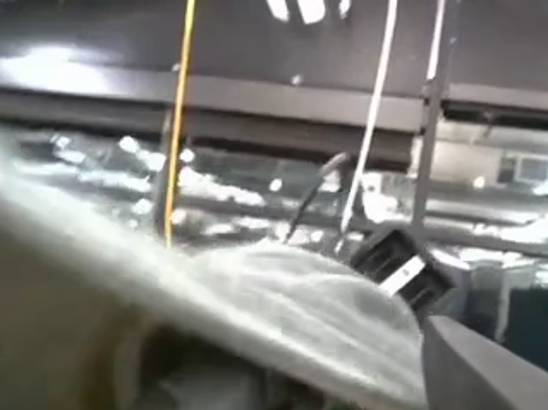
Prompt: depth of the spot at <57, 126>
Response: About 317.3 cm from the camera.

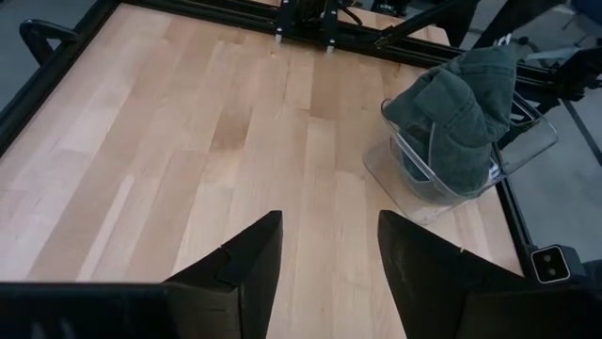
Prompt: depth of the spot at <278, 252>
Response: About 9.4 cm from the camera.

